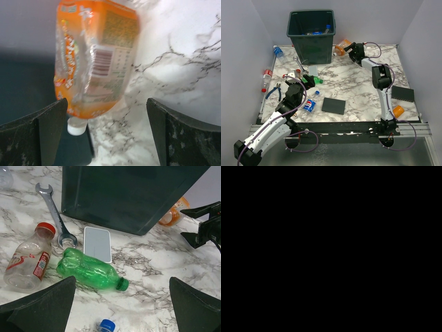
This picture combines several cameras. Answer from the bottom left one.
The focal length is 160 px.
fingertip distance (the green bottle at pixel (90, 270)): 183 mm
